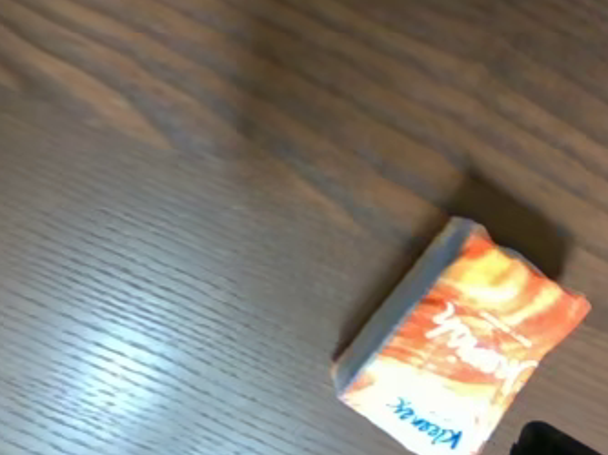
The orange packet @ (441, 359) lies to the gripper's right.
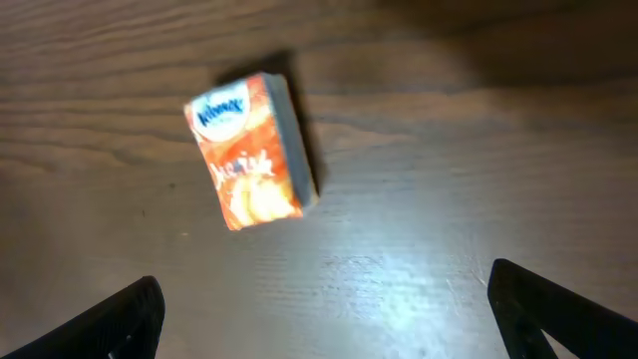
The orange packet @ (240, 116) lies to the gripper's left.
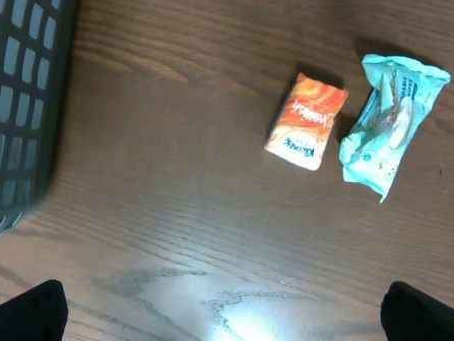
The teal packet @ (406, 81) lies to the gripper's right.
